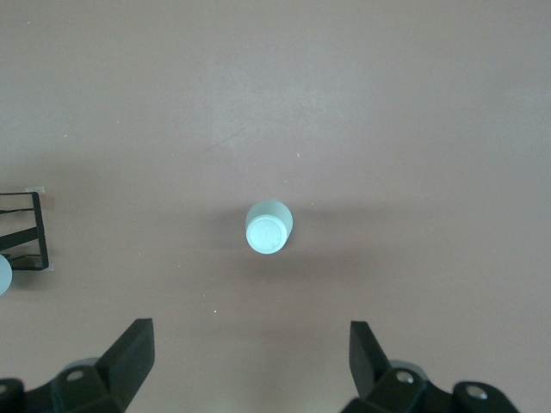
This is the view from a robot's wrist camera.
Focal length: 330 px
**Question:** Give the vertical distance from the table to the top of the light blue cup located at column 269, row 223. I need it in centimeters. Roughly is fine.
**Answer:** 9

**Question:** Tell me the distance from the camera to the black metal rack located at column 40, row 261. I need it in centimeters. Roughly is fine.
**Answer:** 56

